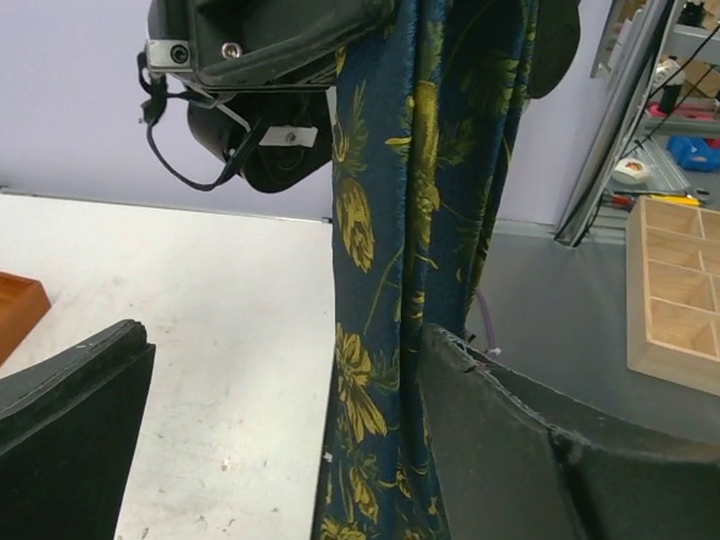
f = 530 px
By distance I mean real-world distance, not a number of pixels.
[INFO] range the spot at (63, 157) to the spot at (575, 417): 0.98 m
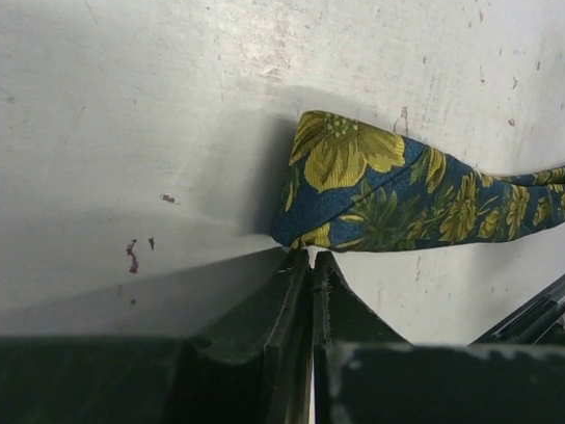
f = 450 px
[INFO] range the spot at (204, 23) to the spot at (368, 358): 0.10 m
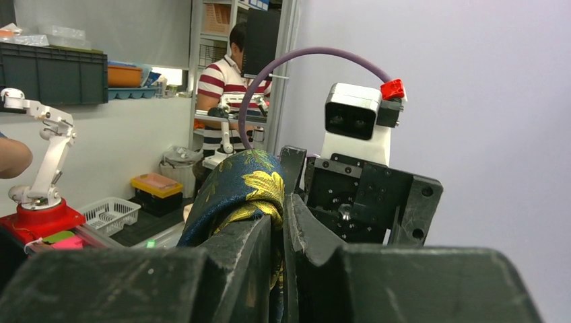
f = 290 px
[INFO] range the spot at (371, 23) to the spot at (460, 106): 0.26 m
